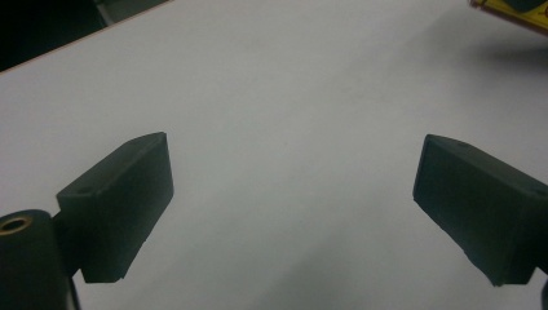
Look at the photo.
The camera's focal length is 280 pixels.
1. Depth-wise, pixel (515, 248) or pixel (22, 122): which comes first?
It's pixel (515, 248).
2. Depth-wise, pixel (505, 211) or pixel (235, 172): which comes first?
It's pixel (505, 211).
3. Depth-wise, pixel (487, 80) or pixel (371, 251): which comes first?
It's pixel (371, 251).
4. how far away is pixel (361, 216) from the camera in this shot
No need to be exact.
Estimated at 0.15 m.
